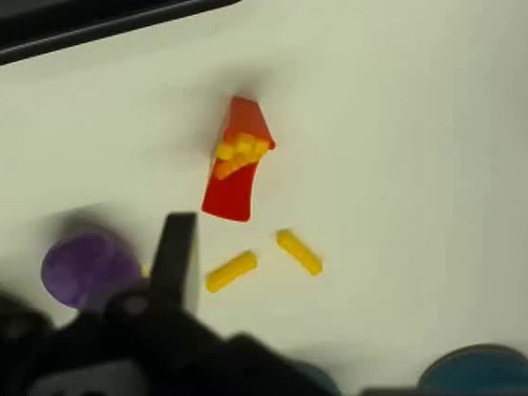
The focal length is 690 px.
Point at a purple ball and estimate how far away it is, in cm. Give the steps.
Pixel: (90, 266)
Endpoints: (45, 286), (128, 248)
Size in pixels = √((128 − 45)² + (286 − 248)²) = 91 px
True size ≈ 7.2 cm
Depth = focal length × true size / size in pixels = 690 × 7.2 / 91 = 54.6 cm
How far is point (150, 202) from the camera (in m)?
0.584
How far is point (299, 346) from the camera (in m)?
0.681
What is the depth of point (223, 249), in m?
0.614
